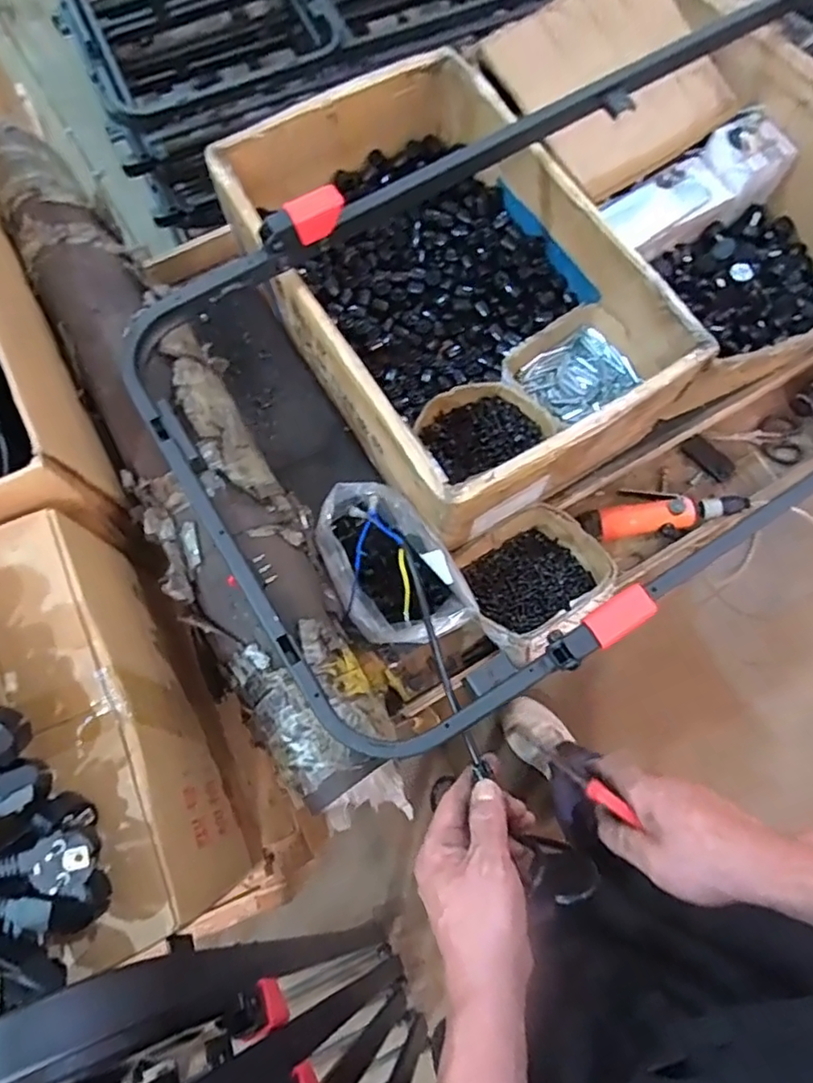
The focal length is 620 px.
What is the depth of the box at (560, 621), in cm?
71.3
